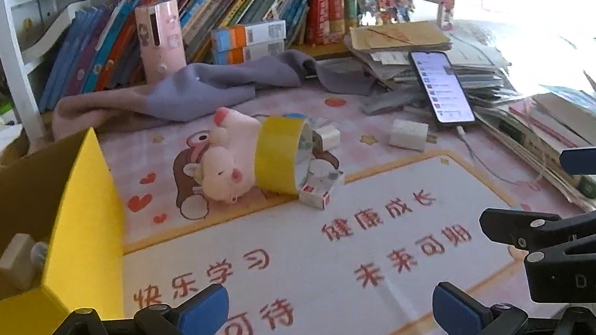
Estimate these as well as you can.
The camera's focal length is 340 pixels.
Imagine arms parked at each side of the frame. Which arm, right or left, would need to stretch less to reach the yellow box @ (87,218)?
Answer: Left.
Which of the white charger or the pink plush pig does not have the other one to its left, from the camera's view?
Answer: The pink plush pig.
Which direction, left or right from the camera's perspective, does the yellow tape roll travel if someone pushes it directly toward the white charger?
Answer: Right.
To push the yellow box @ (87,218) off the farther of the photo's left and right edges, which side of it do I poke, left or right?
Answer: Left.
